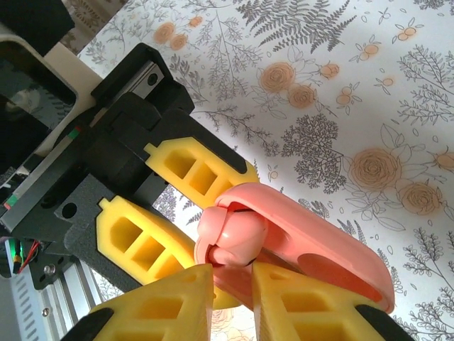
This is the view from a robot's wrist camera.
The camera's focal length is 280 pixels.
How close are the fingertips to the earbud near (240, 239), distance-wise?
0.7 in
